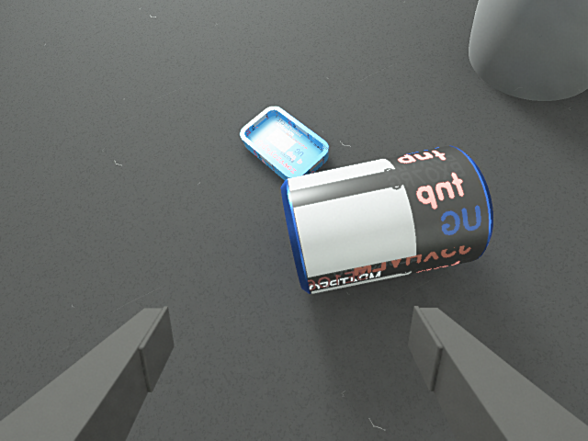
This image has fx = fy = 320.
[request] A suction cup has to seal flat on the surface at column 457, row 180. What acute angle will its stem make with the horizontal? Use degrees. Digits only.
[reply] 87
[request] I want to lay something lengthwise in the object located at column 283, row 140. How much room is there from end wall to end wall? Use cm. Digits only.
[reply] 7
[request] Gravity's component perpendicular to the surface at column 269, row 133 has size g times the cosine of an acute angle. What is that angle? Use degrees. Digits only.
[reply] 0
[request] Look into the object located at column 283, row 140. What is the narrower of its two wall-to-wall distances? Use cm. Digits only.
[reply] 4
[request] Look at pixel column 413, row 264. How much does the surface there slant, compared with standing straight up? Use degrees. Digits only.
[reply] 17
